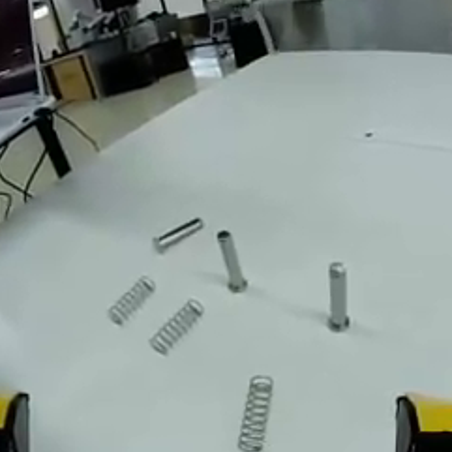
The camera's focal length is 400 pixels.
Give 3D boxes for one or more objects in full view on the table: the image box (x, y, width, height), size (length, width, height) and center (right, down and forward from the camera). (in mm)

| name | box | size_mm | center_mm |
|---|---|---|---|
| metal pin | [328, 263, 23, 69] | [11, 9, 58] | [82, 55, 275] |

